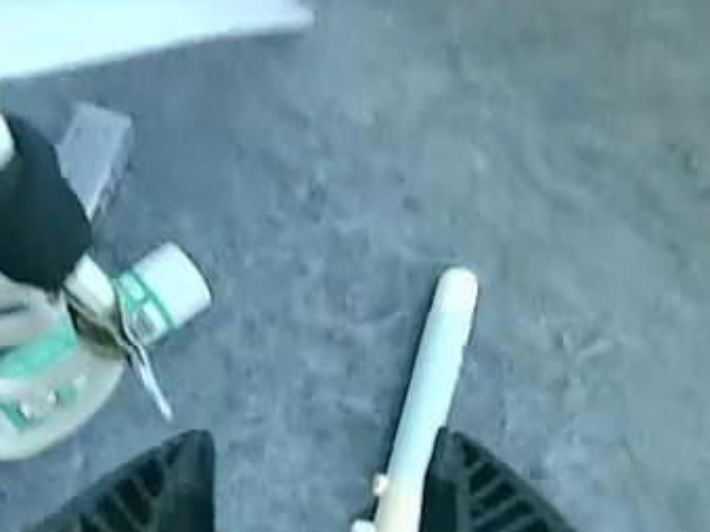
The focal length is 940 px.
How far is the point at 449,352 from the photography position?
259 mm

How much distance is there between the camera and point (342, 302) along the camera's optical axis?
0.266m

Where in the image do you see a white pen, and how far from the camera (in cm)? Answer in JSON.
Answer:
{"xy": [407, 470], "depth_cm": 24.6}

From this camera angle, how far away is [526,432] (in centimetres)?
26.2

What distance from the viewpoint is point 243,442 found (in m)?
0.247

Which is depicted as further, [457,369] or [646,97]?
[646,97]

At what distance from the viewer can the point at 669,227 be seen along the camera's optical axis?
11.60 inches

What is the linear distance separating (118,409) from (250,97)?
0.339 ft

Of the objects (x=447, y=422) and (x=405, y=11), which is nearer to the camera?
(x=447, y=422)

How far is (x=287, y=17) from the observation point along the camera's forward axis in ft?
0.977

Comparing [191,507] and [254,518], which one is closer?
[191,507]

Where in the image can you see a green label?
(55, 342)

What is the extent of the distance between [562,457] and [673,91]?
129 mm

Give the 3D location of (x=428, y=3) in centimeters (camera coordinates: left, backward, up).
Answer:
(-2.4, -31.2, 8.6)

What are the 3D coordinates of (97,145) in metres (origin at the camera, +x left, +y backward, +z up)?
(0.071, -0.257, 0.033)

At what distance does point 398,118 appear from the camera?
11.54 inches

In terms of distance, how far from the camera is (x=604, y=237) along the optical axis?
28.9cm

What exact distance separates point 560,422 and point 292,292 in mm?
82

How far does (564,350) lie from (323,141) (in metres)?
0.093
